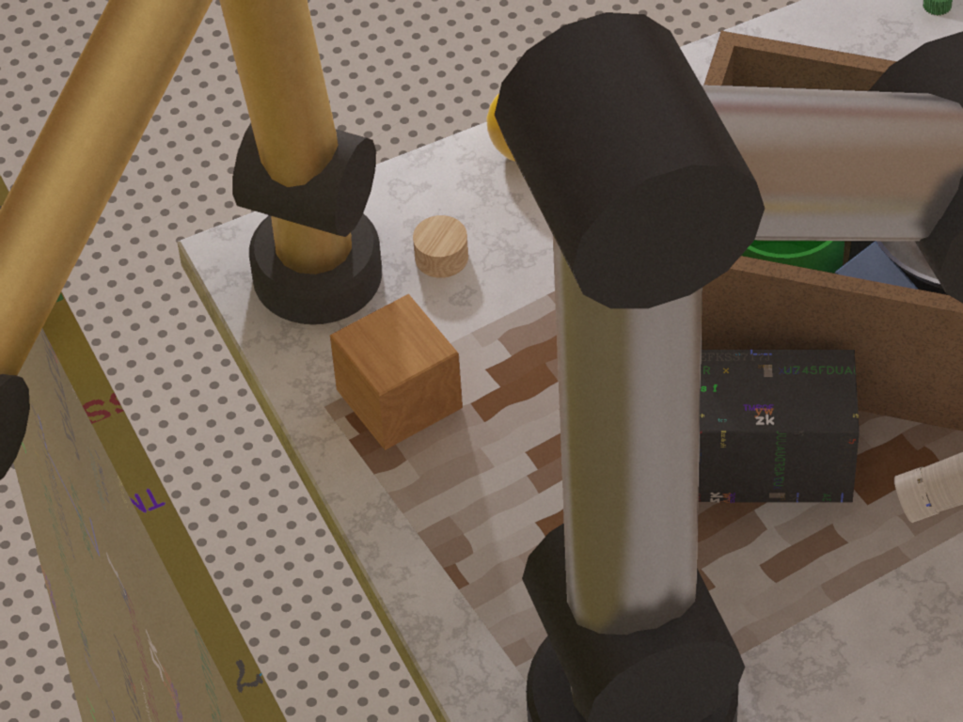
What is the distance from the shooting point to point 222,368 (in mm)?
2892

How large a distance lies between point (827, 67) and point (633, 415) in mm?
544

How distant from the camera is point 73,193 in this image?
1.774 metres

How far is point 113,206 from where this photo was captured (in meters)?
3.018

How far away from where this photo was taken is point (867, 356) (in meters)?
2.008

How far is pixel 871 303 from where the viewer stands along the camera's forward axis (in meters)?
1.965

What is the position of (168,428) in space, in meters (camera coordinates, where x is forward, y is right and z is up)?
(2.852, -0.284, -0.061)

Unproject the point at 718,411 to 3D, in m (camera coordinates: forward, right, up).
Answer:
(1.963, 0.148, -0.031)

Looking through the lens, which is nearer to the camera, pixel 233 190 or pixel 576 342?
pixel 576 342

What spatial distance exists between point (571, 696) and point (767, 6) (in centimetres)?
139.7

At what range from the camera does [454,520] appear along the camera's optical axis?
2013 millimetres

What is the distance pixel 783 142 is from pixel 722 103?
0.116 feet

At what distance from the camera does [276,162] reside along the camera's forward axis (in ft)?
6.580

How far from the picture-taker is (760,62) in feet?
6.891

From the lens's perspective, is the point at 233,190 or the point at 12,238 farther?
the point at 233,190

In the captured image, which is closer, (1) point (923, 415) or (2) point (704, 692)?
(2) point (704, 692)

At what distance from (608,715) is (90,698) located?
2.364 feet
